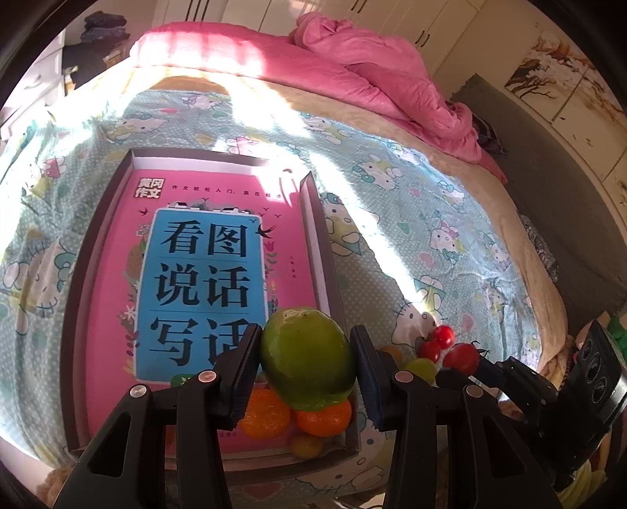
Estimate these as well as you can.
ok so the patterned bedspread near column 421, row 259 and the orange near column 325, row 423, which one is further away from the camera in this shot the patterned bedspread
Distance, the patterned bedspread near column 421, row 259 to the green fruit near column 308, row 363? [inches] approximately 11.7 inches
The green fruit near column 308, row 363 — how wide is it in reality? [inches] approximately 1.6 inches
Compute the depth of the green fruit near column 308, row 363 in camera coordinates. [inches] approximately 3.8 inches
